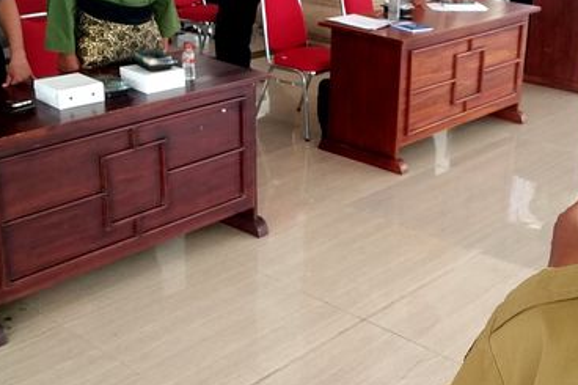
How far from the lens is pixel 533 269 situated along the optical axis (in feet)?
11.6

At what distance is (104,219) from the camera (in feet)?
10.8

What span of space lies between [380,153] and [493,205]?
73 cm

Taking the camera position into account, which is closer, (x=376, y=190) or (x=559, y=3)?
(x=376, y=190)

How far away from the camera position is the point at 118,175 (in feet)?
10.7

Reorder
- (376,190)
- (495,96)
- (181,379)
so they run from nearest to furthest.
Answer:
(181,379), (376,190), (495,96)

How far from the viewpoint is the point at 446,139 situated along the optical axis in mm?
5152

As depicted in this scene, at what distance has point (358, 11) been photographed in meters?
5.25

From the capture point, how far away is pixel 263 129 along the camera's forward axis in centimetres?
524

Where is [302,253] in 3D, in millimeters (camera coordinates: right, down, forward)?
(58, 254, 3676)

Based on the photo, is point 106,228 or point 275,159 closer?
point 106,228

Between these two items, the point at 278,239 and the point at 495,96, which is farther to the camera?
the point at 495,96

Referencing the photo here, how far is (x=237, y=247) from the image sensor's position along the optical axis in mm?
3746

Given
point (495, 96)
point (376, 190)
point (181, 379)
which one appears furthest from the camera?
point (495, 96)

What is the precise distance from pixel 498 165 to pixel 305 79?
1195 millimetres

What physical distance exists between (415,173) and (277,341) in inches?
70.9

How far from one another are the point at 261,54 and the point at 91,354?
14.0ft

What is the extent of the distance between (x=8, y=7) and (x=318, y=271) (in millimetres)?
1589

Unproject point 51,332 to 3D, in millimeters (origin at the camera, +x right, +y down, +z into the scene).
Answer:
(-817, 480, 3128)

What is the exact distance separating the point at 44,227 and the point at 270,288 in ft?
2.82

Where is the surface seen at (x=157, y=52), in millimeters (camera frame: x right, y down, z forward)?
(-539, -578, 3655)

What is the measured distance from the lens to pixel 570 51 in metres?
6.02

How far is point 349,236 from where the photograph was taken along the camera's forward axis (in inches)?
151
